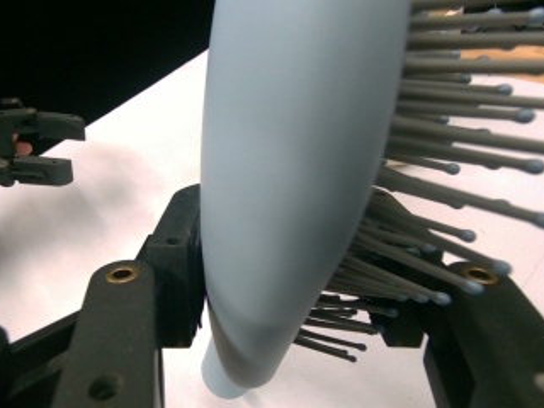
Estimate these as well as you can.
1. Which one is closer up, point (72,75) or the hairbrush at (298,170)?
The hairbrush at (298,170)
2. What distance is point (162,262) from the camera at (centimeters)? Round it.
8 cm
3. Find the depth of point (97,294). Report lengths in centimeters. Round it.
6 cm
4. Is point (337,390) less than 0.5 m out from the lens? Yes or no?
Yes
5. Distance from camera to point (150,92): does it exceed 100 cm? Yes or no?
No
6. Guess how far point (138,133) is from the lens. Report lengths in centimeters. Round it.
46 cm
